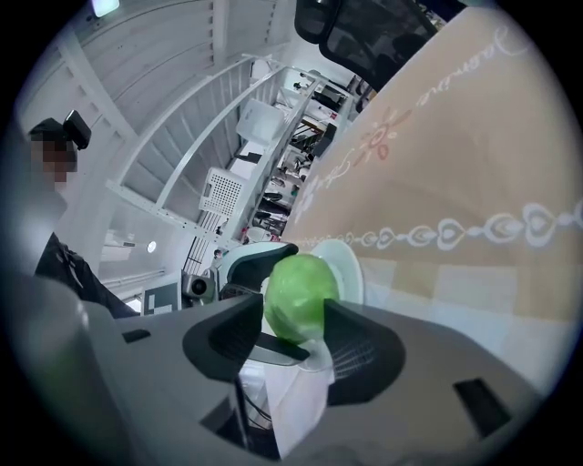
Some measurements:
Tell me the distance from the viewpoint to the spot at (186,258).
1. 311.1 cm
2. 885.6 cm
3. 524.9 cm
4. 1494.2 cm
3
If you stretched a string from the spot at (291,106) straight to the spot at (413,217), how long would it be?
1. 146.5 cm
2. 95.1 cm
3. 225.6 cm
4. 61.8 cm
3
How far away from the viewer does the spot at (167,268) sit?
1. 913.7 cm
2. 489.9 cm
2
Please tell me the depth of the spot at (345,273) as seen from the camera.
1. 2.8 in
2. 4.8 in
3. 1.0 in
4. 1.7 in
2
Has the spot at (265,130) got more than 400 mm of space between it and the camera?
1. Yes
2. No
1
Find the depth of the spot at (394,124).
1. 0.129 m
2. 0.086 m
1
